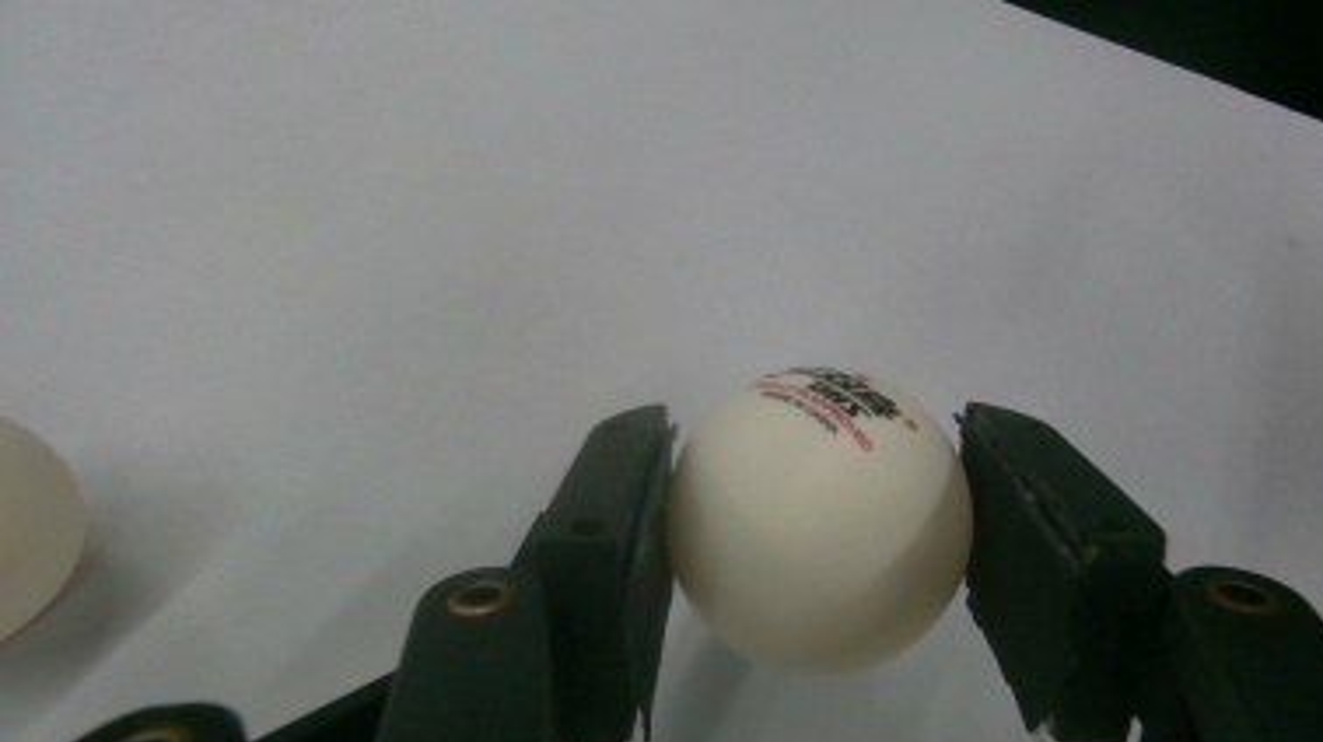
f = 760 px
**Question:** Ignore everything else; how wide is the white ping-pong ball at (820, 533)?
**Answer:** 32 millimeters

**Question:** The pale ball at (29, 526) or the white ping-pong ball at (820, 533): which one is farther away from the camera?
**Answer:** the pale ball

